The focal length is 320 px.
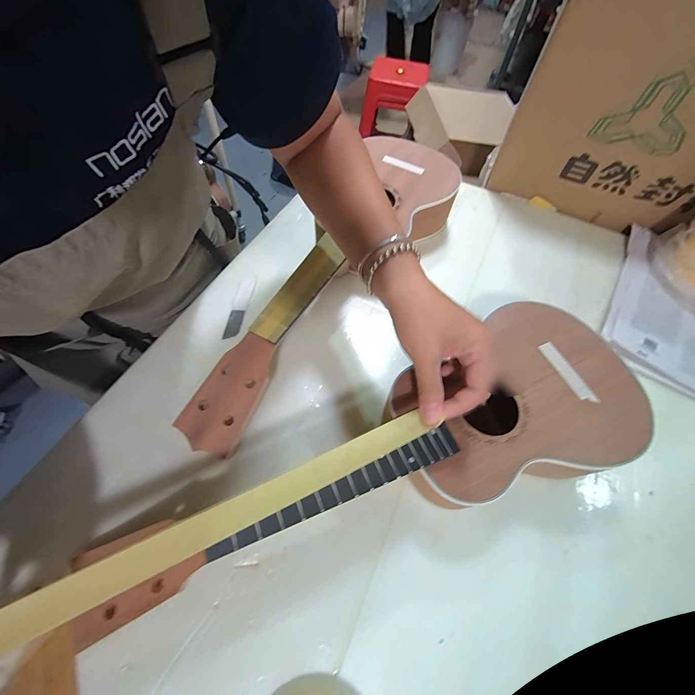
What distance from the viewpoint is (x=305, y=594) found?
0.26 meters

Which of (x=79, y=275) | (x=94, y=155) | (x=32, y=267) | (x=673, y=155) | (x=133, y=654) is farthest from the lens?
(x=673, y=155)

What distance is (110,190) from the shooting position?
0.18m

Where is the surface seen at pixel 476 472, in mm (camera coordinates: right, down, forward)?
(107, 104, 263)

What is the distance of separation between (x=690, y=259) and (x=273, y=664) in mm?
667

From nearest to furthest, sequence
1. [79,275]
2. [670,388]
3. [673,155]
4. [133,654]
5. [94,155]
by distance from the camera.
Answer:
[94,155] → [79,275] → [133,654] → [670,388] → [673,155]

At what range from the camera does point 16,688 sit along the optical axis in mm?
224

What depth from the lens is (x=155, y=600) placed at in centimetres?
23.1

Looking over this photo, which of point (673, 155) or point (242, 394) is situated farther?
point (673, 155)

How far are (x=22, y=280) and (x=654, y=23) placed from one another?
2.194 feet

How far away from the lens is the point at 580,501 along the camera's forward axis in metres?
0.31

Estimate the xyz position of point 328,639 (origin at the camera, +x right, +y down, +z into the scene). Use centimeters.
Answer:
(-1.5, 23.1, 24.9)

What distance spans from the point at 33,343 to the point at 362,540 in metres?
0.43

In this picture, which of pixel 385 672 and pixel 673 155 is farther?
pixel 673 155

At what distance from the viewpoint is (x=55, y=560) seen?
268mm

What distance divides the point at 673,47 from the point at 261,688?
2.516 feet

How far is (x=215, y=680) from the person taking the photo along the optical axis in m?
0.24

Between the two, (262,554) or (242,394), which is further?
(242,394)

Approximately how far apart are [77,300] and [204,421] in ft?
0.48

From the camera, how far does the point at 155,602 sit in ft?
0.76

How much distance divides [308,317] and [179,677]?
0.34 meters

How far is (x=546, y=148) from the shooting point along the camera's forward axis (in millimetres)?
518

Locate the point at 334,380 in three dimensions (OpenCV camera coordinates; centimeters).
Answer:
(-1.5, 3.8, 36.6)
